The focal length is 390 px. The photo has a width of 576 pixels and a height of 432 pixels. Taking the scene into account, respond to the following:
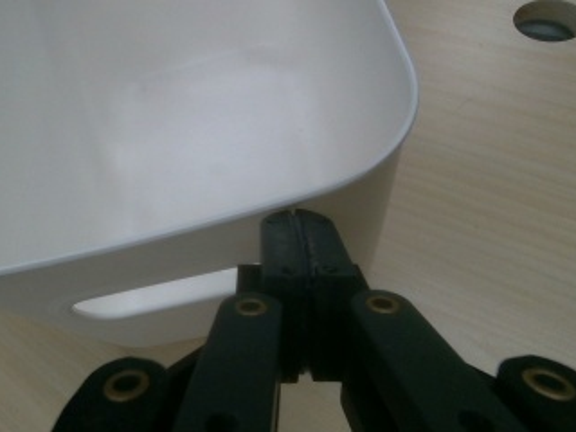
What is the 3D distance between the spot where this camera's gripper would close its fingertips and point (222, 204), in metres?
0.163

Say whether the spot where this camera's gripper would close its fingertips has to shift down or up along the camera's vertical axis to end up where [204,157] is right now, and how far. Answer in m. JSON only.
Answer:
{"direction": "up", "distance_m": 0.050}

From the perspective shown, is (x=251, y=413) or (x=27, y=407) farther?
(x=27, y=407)

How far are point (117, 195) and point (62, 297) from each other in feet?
0.512

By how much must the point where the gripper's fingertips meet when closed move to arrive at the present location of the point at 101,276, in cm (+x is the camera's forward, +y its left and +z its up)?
(0.4, 5.7, -1.2)

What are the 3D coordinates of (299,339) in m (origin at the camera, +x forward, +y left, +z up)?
(0.079, -0.002, -0.025)

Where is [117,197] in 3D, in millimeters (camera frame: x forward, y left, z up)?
(276, 124, 14)

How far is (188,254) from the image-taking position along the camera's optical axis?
0.369ft

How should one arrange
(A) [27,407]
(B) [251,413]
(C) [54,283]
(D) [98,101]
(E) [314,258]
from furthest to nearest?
1. (D) [98,101]
2. (A) [27,407]
3. (C) [54,283]
4. (E) [314,258]
5. (B) [251,413]

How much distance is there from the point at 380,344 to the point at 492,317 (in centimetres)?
19.1

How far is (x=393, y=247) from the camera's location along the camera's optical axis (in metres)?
0.245

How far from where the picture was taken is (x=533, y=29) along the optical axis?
1.084ft

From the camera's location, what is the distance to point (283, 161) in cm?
27.6

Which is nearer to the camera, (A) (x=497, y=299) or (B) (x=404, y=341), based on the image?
(B) (x=404, y=341)

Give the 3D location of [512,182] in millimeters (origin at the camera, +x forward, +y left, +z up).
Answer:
(258, -141, 21)

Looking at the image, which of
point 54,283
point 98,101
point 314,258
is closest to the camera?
point 314,258

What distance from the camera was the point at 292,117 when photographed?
28.9cm

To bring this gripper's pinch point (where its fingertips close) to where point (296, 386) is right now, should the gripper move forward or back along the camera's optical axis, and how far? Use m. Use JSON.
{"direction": "forward", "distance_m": 0.102}

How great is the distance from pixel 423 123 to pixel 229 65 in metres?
0.158

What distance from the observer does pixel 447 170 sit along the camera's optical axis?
0.267 metres

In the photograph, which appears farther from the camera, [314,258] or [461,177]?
[461,177]

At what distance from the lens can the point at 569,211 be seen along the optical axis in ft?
0.805

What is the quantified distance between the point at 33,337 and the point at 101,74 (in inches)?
7.85

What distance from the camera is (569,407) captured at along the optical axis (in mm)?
54

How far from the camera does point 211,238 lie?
102 mm

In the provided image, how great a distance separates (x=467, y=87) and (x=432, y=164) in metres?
0.074

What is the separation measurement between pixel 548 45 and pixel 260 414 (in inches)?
14.09
